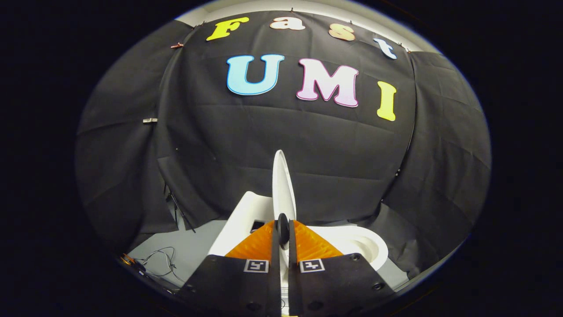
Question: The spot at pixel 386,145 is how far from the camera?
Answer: about 79.8 cm

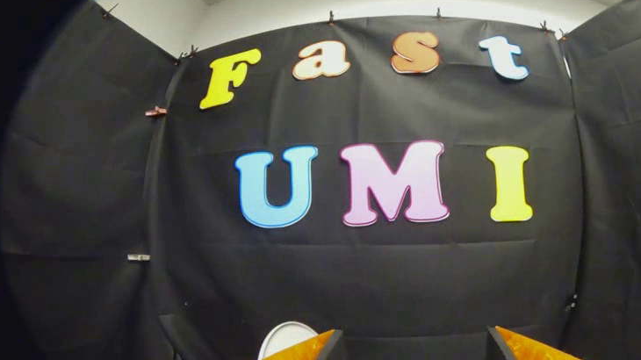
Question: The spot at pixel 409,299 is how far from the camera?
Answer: about 85.7 cm

